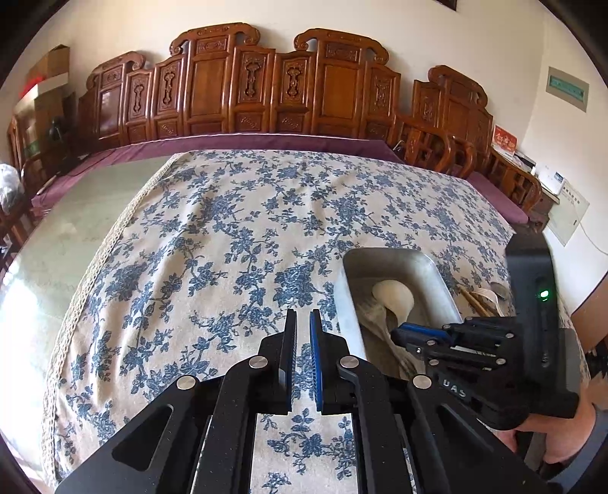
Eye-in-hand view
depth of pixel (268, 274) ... 289 mm.
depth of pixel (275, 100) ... 1015 mm.
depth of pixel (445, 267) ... 333 mm.
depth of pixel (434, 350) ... 148 mm.
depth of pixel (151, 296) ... 238 mm.
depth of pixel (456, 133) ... 1118 mm.
